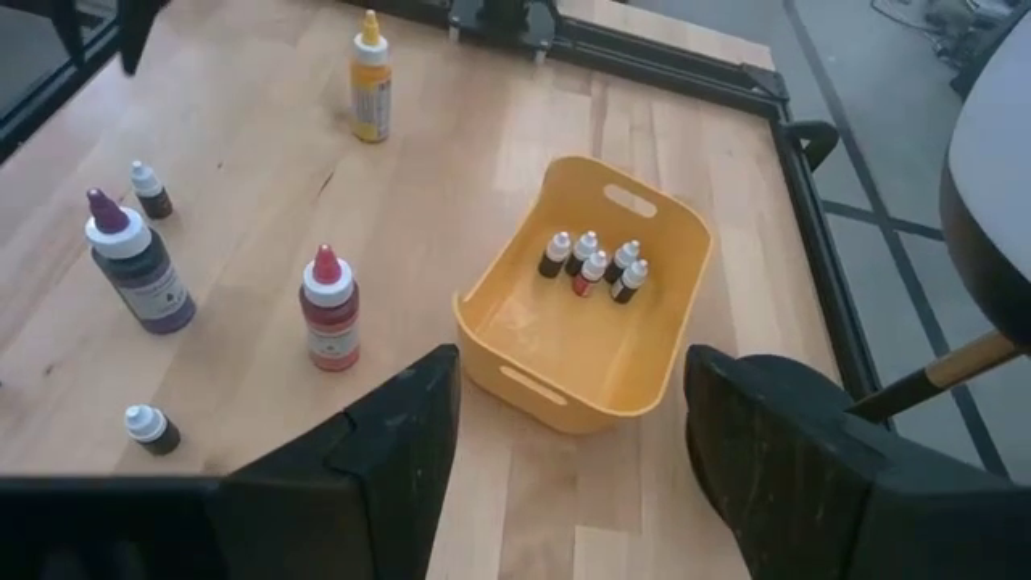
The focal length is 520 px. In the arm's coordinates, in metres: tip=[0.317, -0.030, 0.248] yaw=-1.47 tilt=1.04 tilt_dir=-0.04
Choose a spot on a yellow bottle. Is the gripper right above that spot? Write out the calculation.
Yellow bottle: at (369, 58)
Where the gripper would land: (428, 579)
Gap right in the image ≈ -0.099 m
Gap up in the image ≈ 0.365 m
Image right, in the arm's axes = (cos(yaw), sin(yaw)) = (cos(-1.47), sin(-1.47)) = (0.101, -0.995)
Image up, in the arm's axes = (-sin(yaw), cos(yaw)) = (0.995, 0.101)
Move = gap right × image right + gap up × image up = -0.099 × (0.101, -0.995) + 0.365 × (0.995, 0.101) = (0.353, 0.135) m
New position = tip + move = (0.317, -0.030) + (0.353, 0.135) = (0.670, 0.105) m
Distance to move = √(0.353² + 0.135²) = 0.378 m
Lined up (within 0.02 m)? 0.378 ≥ 0.02, so no
